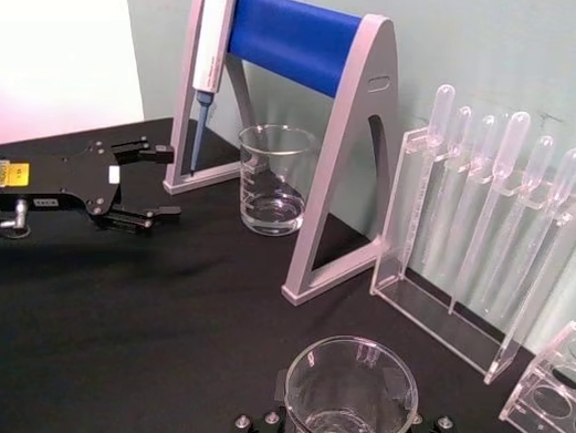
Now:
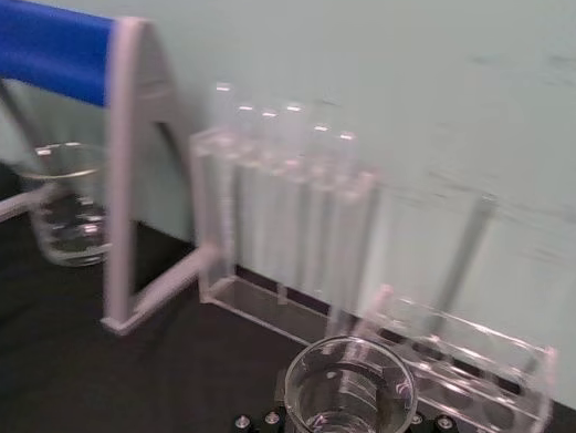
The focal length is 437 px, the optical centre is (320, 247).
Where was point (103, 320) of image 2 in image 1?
[284, 287]
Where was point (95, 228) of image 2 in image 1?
[283, 205]
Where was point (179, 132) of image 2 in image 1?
[387, 127]
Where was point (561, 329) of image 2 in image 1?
out of view
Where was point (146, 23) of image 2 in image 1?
[386, 21]
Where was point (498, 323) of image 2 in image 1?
out of view
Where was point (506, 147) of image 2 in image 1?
out of view
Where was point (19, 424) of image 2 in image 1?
[206, 357]
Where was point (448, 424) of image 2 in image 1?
on the gripper
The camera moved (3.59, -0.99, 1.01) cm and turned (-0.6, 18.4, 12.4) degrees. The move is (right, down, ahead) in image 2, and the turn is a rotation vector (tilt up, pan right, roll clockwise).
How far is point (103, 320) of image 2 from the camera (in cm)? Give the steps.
Match in image 1: (284, 287)
Lens distortion: small
Corrected for the turn = (284, 287) rotated by (0.6, -18.4, -12.4) degrees = (145, 309)
Disparity in x = 145 − 103 = 42 px
Pixels from centre = 145 − 320 = -175 px
Depth = (focal length × move right − pixels from centre × move ahead) ÷ disparity = (437 × 3.59 − (-175) × 1.01) ÷ 42 = (1568.83 − (-176.75)) ÷ 42 = 1745.58 ÷ 42 = 41.6 cm
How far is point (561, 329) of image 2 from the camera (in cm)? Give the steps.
Match in image 1: out of view, so can't triangulate
Estimated depth ≈ 37.0 cm
